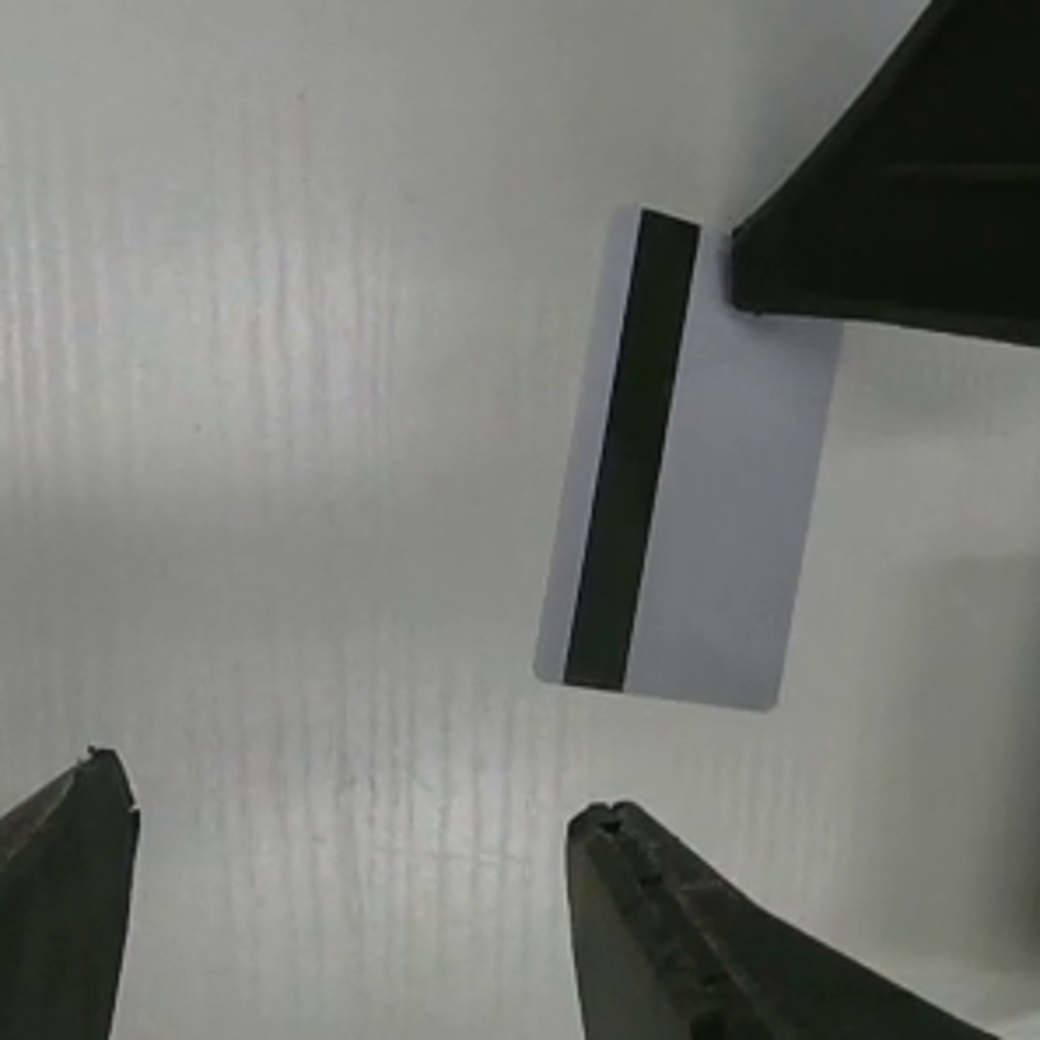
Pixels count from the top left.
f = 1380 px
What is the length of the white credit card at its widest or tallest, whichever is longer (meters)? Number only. 0.074
